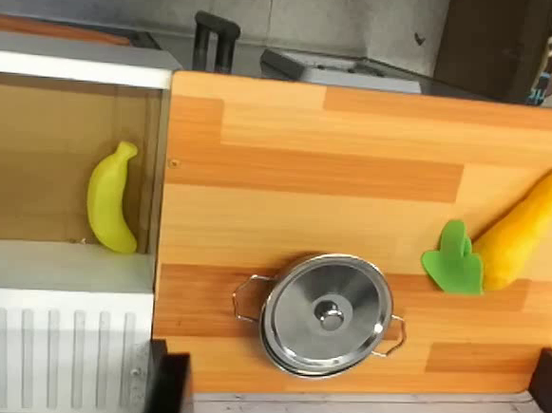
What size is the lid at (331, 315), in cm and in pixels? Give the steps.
Physical span: about 10.3 cm
Edges: (262, 315), (390, 315)
Span in pixels = 390 - 262 = 128 px
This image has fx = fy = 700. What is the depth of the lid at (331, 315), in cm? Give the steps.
Depth = focal length * physical span / span in pixels = 700 * 10.3 / 128 = 56.3 cm
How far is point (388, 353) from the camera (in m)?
0.595
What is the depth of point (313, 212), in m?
0.525
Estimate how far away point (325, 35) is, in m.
1.055
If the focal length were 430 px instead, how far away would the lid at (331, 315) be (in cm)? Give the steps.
Depth = focal length * physical span / span in pixels = 430 * 10.3 / 128 = 34.6 cm
